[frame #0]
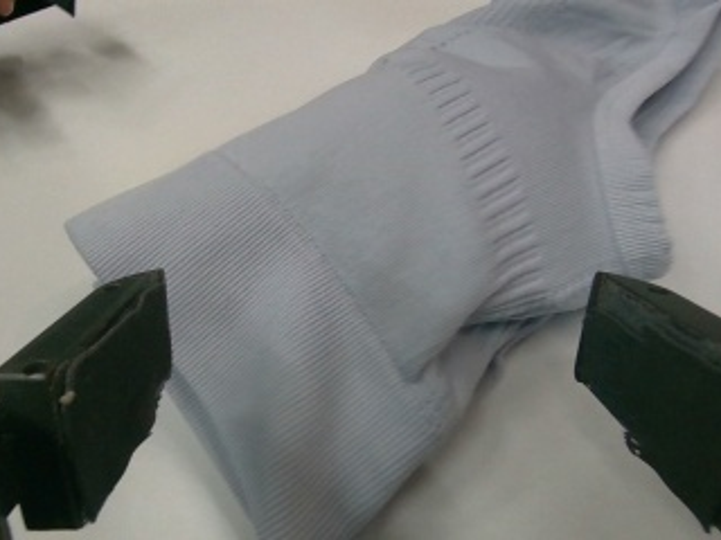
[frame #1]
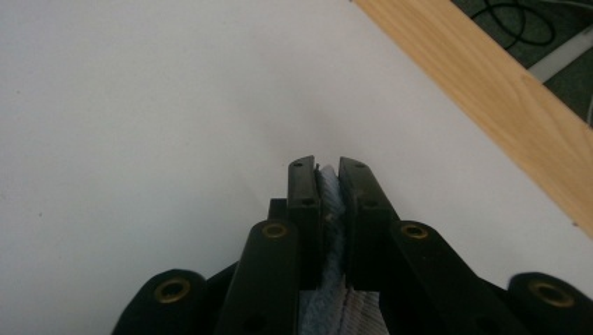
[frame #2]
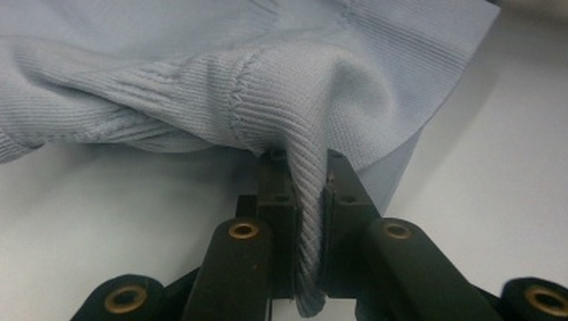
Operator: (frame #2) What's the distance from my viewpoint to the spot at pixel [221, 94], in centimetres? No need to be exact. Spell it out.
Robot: Ten centimetres.
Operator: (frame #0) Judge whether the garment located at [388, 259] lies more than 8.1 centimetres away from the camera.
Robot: Yes.
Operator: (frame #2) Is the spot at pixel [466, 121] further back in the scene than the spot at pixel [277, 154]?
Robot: Yes.
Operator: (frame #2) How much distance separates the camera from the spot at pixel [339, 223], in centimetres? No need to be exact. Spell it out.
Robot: Eight centimetres.
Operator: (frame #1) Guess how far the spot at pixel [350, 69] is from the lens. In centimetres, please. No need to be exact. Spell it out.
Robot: Nineteen centimetres.
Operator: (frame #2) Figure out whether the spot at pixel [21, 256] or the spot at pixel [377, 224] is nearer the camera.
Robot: The spot at pixel [377, 224].
